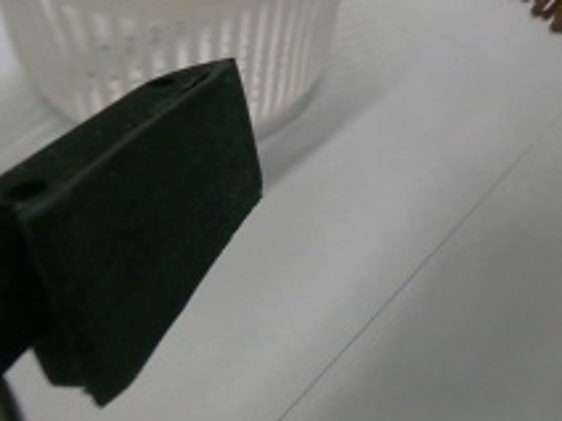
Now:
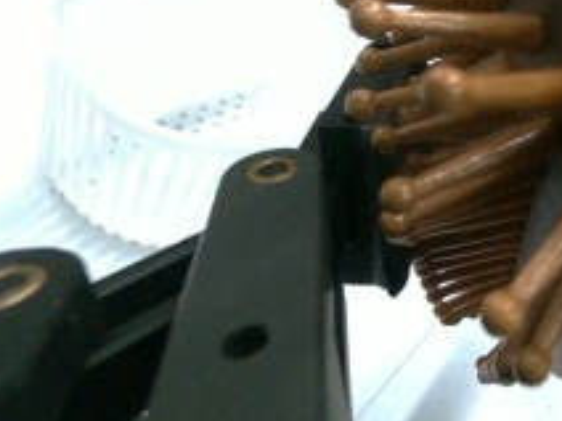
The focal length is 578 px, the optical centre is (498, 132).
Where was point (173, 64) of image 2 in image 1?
out of view
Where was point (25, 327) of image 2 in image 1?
on the gripper
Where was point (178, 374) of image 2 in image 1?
on the gripper
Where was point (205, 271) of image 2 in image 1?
on the gripper
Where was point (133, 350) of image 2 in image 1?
on the gripper
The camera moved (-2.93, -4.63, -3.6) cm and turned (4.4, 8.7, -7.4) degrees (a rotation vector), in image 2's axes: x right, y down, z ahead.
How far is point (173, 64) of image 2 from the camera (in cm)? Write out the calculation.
In image 1: out of view, so can't triangulate
Depth ≈ 28.2 cm
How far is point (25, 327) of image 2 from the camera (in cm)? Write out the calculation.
In image 1: it moves with the camera, so can't triangulate
Depth ≈ 5.7 cm
